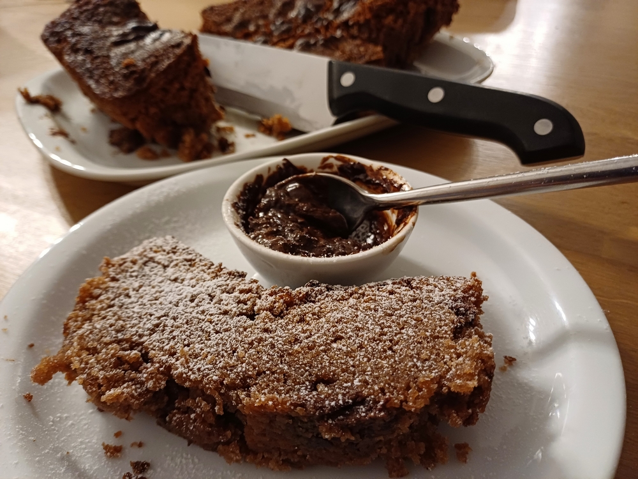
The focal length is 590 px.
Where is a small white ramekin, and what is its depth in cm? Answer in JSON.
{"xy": [305, 264], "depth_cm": 18.8}
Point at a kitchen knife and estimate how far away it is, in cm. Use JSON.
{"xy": [387, 98], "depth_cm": 26.5}
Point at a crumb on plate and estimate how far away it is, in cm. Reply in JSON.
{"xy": [42, 100], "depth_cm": 30.7}
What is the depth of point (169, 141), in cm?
29.6
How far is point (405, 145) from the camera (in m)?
0.297
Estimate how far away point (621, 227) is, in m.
0.245
